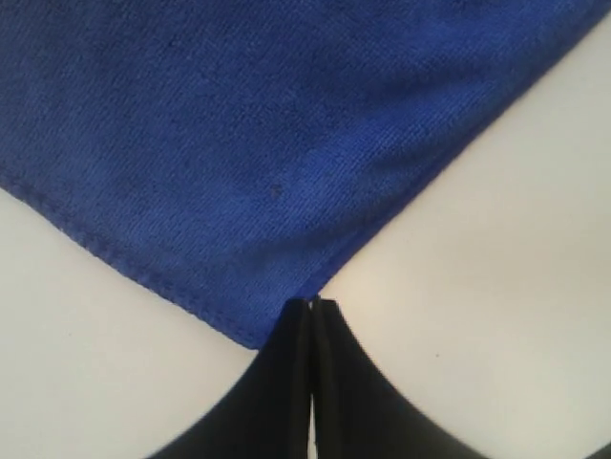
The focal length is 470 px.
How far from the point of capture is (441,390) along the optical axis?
0.546 feet

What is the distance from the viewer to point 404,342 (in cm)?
16.0

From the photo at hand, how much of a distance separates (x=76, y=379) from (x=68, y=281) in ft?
0.126

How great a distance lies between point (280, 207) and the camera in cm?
14.3

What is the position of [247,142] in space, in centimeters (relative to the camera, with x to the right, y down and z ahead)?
(-1.7, -2.0, 14.3)

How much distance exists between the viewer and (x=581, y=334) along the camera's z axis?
0.516 ft

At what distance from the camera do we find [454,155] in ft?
0.452

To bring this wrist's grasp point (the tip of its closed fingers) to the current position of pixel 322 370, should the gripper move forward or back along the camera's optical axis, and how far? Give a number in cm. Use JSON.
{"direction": "back", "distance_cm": 3.6}

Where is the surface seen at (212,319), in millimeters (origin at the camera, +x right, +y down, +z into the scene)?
(-30, 37, 155)

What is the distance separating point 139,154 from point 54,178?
0.090 feet

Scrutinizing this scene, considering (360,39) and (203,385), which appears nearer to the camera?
(360,39)

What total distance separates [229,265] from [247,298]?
13 mm

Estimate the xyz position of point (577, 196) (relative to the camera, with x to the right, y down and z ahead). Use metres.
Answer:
(0.081, -0.004, 0.141)

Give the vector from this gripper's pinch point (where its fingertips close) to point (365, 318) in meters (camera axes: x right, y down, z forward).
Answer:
(0.019, 0.005, 0.038)

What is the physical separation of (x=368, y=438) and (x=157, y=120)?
0.112 metres

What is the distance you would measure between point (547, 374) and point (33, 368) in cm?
17.8

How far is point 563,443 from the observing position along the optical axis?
0.567ft

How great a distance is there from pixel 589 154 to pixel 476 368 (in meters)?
0.079

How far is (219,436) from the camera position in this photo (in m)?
0.064

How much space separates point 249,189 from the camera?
14.5 centimetres

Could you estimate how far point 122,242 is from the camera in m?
0.149

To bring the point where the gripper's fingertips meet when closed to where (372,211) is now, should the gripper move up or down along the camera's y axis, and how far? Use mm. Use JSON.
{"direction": "up", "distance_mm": 31}

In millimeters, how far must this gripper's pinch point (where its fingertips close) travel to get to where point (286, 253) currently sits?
34

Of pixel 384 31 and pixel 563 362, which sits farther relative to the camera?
pixel 563 362
